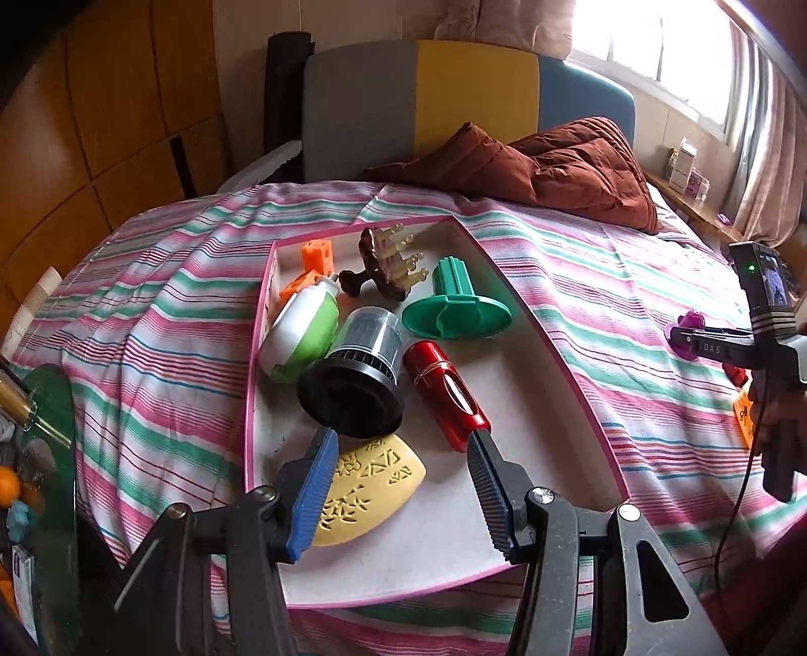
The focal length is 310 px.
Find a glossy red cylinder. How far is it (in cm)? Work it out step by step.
Pixel: (441, 386)
Edge pixels: (426, 405), (464, 382)
Apparent size = √((464 − 426)² + (405 − 382)²) = 44 px
True size ≈ 2.6 cm
Depth = focal length × true size / apparent size = 310 × 2.6 / 44 = 18.3 cm
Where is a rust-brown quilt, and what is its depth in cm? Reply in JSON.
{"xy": [581, 167], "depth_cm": 39.0}
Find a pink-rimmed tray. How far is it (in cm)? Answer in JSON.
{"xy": [435, 545], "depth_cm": 13.8}
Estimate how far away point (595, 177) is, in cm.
37.4
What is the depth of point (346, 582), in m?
0.124
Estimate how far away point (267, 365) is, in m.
0.175
